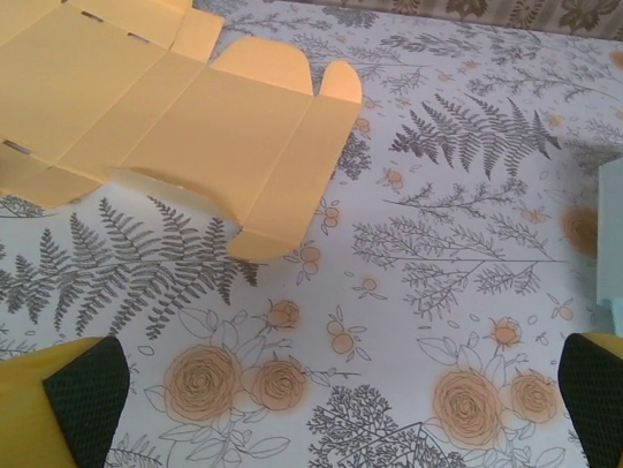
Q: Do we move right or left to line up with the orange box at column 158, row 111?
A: Left
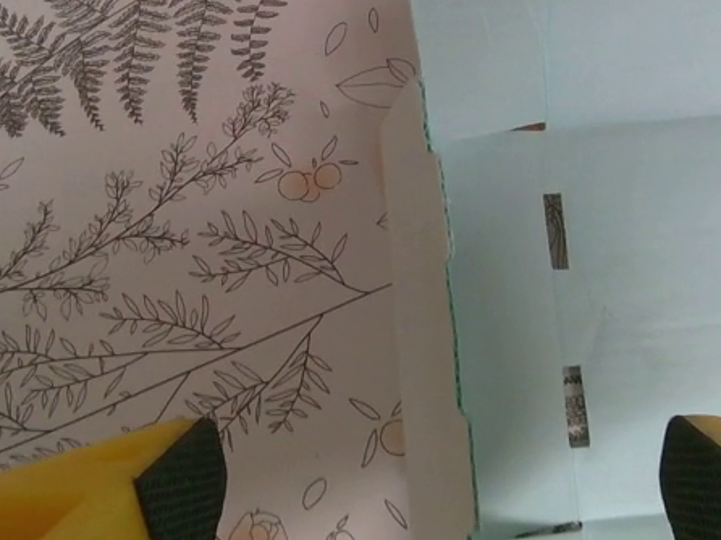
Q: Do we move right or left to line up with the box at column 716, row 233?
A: Right
